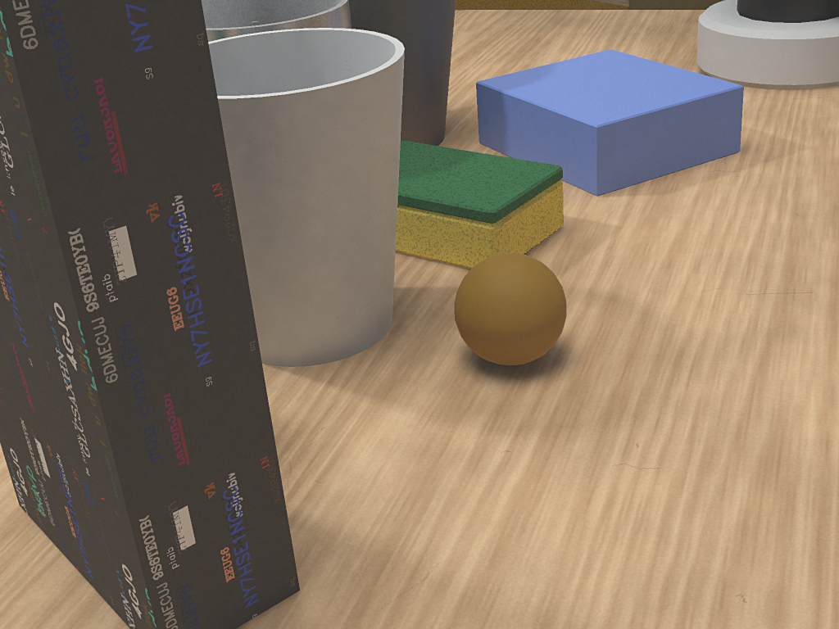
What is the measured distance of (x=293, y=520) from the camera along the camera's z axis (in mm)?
323

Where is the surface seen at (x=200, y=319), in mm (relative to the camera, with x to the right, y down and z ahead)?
(-49, 1, 246)

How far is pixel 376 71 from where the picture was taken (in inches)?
14.12

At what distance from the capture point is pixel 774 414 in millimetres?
353

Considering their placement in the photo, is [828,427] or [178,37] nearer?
[178,37]

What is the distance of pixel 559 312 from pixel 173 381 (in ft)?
0.546

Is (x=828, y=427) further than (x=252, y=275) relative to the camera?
No

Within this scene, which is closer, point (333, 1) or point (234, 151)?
point (234, 151)

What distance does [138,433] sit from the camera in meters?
0.245

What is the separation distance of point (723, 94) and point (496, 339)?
9.57 inches

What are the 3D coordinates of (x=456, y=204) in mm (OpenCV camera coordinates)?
(15, -46, 455)

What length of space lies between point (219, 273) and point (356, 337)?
0.162 meters

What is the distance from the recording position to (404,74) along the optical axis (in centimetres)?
57.3

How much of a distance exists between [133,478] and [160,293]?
1.73 inches

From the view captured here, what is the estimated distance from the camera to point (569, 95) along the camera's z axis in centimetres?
55.7

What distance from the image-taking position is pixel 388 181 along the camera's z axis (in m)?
0.387

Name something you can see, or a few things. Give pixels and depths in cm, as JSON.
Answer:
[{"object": "sponge", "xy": [473, 204], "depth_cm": 45.2}, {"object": "ball", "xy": [510, 309], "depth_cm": 36.8}]

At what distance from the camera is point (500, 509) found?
12.61 inches
